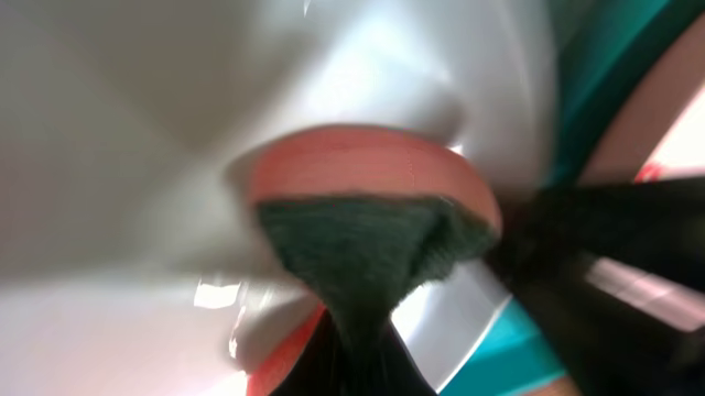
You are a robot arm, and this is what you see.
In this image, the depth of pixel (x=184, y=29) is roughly 6.2 cm.
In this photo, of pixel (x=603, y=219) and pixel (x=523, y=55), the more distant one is pixel (x=523, y=55).
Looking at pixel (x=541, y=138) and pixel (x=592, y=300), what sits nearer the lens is pixel (x=592, y=300).
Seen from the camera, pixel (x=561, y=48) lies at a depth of 9.4 cm.
